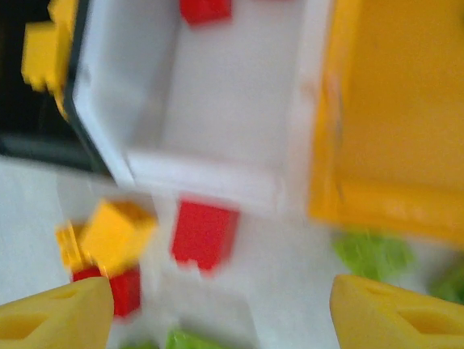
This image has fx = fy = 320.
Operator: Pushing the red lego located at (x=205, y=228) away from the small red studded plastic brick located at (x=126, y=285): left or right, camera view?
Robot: Right.
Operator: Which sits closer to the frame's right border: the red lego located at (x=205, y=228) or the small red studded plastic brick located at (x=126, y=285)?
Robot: The red lego.
